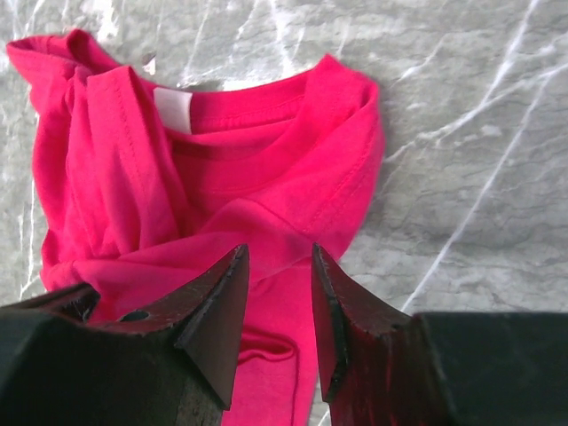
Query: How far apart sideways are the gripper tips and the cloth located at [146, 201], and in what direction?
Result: Close to 8.0 cm to the left.
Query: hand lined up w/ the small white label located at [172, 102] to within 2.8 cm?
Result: Nope.
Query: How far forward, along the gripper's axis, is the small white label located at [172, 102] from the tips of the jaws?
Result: Something like 10.4 cm.
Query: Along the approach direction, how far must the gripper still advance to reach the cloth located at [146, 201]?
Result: 5.4 cm or so.
